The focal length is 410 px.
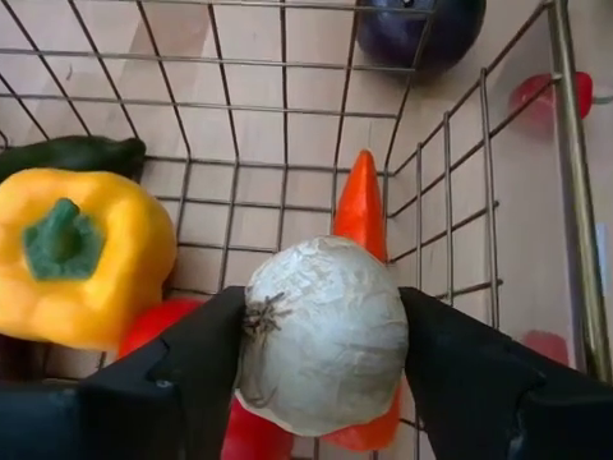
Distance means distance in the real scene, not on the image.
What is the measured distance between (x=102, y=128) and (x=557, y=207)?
0.27 metres

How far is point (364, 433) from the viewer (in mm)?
162

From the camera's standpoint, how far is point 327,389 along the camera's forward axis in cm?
8.6

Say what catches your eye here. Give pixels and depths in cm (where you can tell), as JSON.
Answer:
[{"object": "yellow pepper", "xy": [67, 257], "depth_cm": 14.9}, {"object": "carrot", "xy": [359, 211], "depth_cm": 19.4}, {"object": "white garlic bulb", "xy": [321, 335], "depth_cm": 8.6}, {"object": "red pepper", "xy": [165, 325]}]

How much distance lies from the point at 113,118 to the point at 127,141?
0.136 feet

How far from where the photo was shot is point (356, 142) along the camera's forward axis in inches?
9.86

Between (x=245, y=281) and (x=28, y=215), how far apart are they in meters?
0.11

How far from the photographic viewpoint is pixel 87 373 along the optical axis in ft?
0.67

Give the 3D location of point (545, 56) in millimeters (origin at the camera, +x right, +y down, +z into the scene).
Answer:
(151, -110, 269)

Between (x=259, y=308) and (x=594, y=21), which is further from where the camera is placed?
(x=594, y=21)

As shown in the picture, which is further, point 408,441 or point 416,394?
point 408,441

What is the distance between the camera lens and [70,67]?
0.27 meters

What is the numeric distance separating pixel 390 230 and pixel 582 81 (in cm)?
12.7

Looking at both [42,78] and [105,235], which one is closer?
[105,235]

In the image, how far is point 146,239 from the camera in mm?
160

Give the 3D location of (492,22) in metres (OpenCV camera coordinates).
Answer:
(0.122, -0.137, 0.278)

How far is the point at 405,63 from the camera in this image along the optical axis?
23.2 centimetres

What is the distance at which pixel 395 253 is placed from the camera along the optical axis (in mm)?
228
